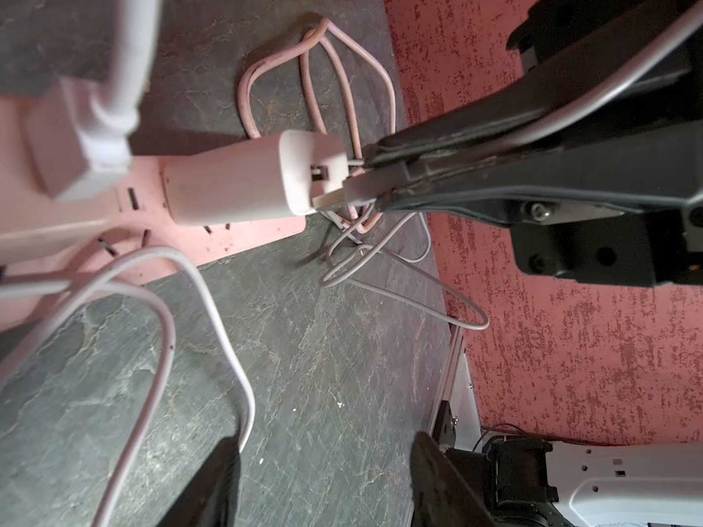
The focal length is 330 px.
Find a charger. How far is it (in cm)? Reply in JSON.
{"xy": [244, 185], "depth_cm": 11.1}
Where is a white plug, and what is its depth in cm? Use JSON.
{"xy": [329, 201], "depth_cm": 11.2}
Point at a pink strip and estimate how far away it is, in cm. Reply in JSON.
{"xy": [222, 239], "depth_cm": 15.6}
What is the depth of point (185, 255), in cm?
13.9
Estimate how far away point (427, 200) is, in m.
0.094
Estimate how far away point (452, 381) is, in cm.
59.7
